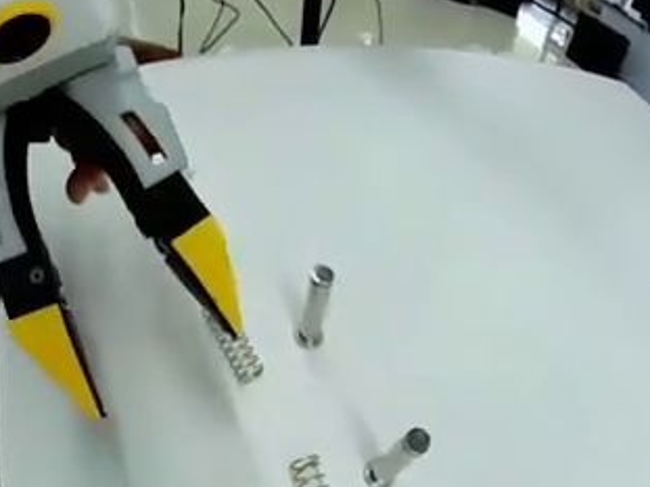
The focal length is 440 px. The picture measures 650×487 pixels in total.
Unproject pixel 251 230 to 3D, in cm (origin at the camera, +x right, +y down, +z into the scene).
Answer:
(-5.1, -0.9, 31.0)

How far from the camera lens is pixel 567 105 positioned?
60.7cm

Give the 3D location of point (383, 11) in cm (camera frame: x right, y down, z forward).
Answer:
(55.1, -187.3, 320.9)

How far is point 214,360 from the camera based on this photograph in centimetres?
23.6

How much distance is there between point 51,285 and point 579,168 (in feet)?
1.772

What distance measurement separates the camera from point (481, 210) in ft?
1.215

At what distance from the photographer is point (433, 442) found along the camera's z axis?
220mm

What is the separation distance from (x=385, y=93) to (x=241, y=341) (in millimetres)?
366

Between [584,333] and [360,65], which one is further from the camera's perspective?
[360,65]

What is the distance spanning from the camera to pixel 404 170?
0.390 m

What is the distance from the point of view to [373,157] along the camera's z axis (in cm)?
39.6

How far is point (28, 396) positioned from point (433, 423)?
23.4cm

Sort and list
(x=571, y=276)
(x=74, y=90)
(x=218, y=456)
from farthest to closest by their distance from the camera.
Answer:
(x=571, y=276), (x=218, y=456), (x=74, y=90)

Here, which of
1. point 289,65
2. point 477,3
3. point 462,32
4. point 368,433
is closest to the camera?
point 368,433

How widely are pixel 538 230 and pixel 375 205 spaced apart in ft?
0.506

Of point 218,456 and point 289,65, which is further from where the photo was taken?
point 289,65

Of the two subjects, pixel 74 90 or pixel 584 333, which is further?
pixel 584 333

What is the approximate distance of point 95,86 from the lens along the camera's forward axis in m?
0.151

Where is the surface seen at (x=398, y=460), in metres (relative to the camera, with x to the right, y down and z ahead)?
(0.035, 0.090, 0.171)

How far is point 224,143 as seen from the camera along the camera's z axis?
38.5cm

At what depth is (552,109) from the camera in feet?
1.888

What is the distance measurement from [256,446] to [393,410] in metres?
0.079

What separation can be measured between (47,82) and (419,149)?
0.343m
